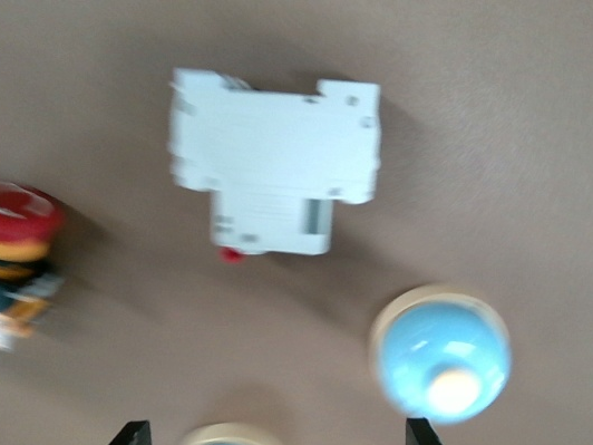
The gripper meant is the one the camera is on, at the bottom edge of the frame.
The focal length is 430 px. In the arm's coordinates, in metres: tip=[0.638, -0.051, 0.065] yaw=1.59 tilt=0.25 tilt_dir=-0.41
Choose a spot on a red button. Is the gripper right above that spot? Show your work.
Red button: at (0, 211)
Going straight down, the gripper lands at: (299, 337)
Gap right in the picture ≈ -0.129 m
Gap up in the picture ≈ 0.072 m
Picture right, in the arm's axes = (cos(yaw), sin(yaw)) = (cos(1.59), sin(1.59)) = (-0.019, 1.000)
Picture up, in the arm's axes = (-sin(yaw), cos(yaw)) = (-1.000, -0.019)
Move = gap right × picture right + gap up × picture up = -0.129 × (-0.019, 1.000) + 0.072 × (-1.000, -0.019) = (-0.070, -0.130) m
New position = tip + move = (0.638, -0.051) + (-0.070, -0.130) = (0.568, -0.181) m
Length of the move = √((-0.070)² + (-0.130)²) = 0.148 m
Lined up (within 0.02 m)? 0.148 ≥ 0.02, so no
